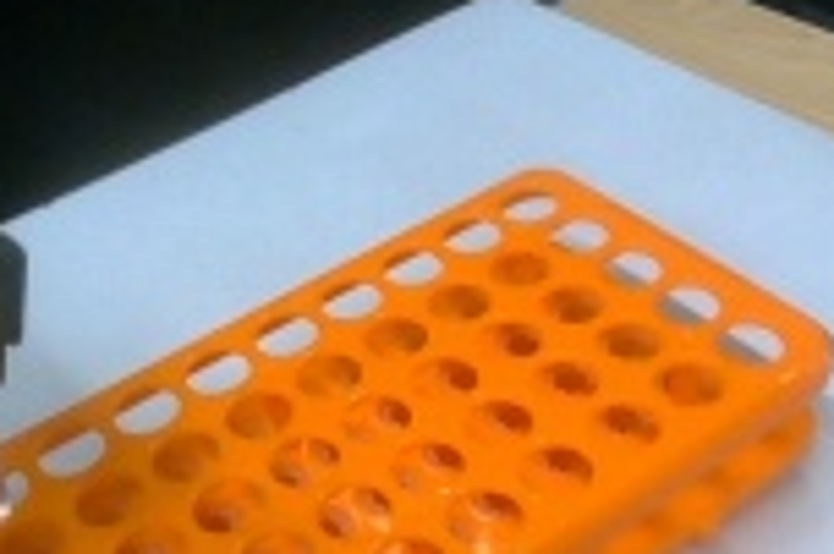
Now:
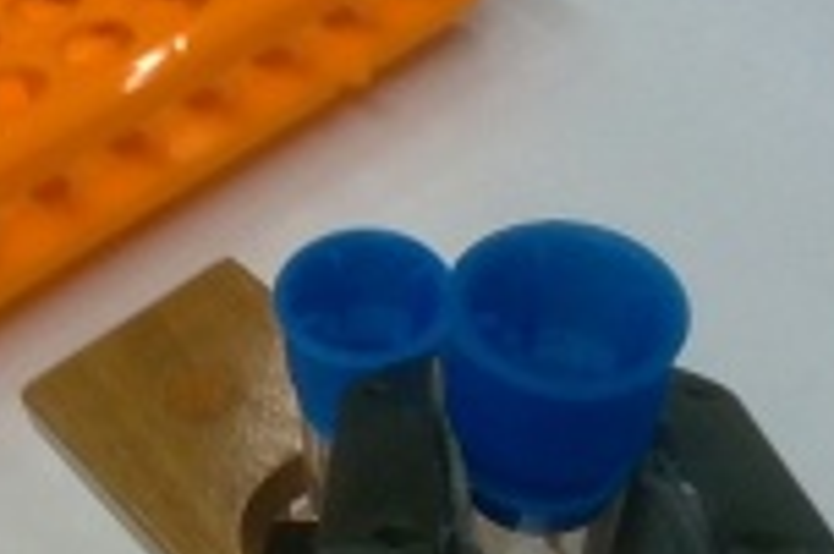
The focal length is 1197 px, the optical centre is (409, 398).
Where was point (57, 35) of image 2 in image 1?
[448, 505]
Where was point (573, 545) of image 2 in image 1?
out of view
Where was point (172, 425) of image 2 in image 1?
out of view
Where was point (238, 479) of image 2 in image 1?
out of view
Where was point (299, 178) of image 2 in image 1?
out of view
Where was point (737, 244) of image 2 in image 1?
out of view
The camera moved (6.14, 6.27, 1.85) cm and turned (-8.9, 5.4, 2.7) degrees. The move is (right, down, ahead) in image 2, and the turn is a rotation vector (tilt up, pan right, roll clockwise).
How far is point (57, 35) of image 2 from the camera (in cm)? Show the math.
Match in image 1: (448, 505)
Lens distortion: small
Corrected for the turn = (448, 505) rotated by (8.9, -5.4, -2.7) degrees = (336, 319)
Shift in y = 319 - 35 = 284 px
Pixels from centre = 319 - 398 = -79 px
Depth = (focal length · move down - pixels from centre · move ahead) / shift = (1197 · 6.27 - (-79) · 1.85) / 284 = (7505.19 - (-146.15)) / 284 = 7651.34 / 284 = 26.9 cm
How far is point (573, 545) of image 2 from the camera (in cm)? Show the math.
Match in image 1: out of view, so can't triangulate
Depth by eye ≈ 8.3 cm
